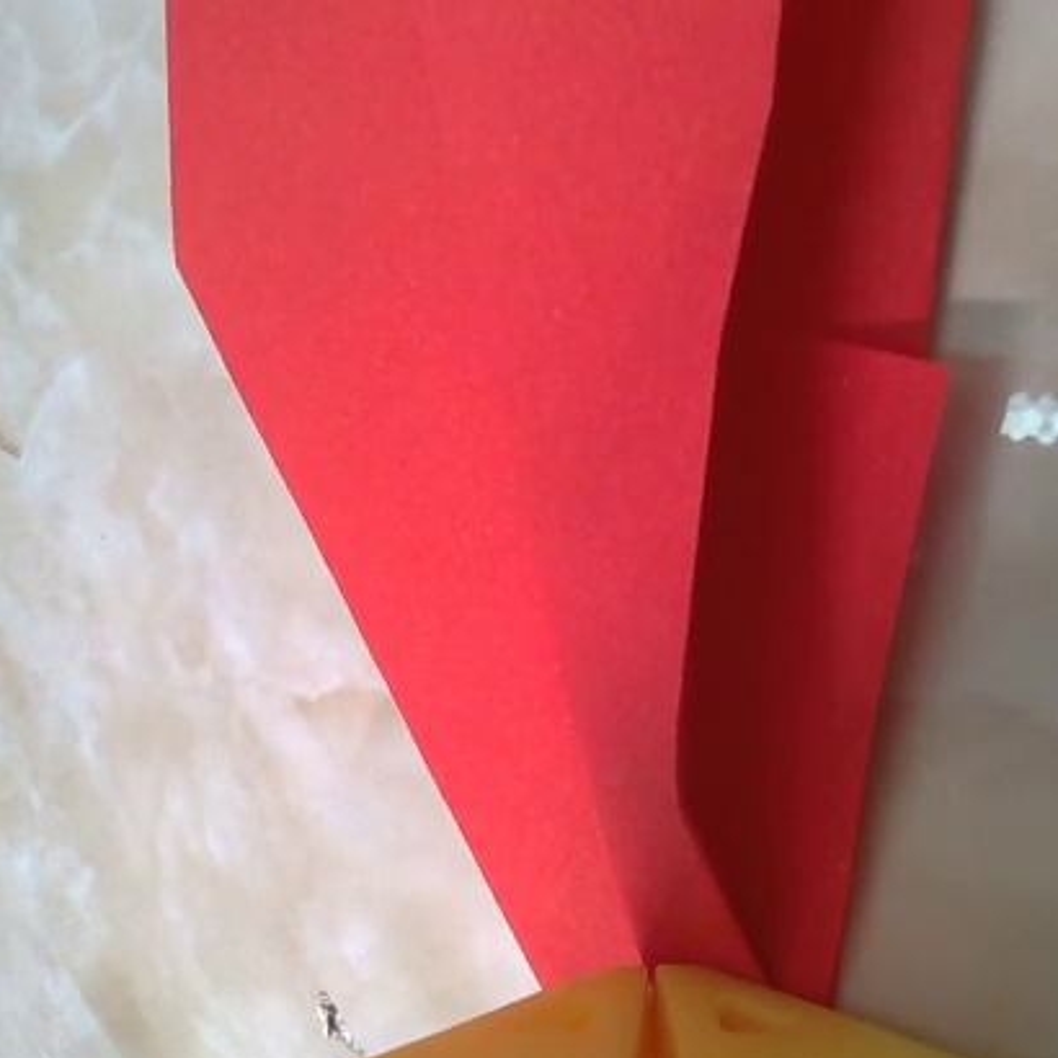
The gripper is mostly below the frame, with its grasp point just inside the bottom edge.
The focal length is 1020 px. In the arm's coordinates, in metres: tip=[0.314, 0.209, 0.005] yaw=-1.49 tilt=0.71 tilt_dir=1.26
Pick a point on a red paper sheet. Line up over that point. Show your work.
Red paper sheet: at (499, 298)
Where the gripper would land: (665, 1013)
Offset right in the image ≈ -0.014 m
Offset up in the image ≈ 0.063 m
Image right, in the arm's axes = (cos(yaw), sin(yaw)) = (cos(-1.49), sin(-1.49)) = (0.081, -0.997)
Image up, in the arm's axes = (-sin(yaw), cos(yaw)) = (0.997, 0.081)
Move = offset right * image right + offset up * image up = -0.014 * (0.081, -0.997) + 0.063 * (0.997, 0.081) = (0.062, 0.019) m
Goal = tip + move = (0.314, 0.209) + (0.062, 0.019) = (0.376, 0.228) m
Length of the move = sqrt(0.062^2 + 0.019^2) = 0.065 m
Already lined up (within 0.02 m)? 0.065 >= 0.02, so no
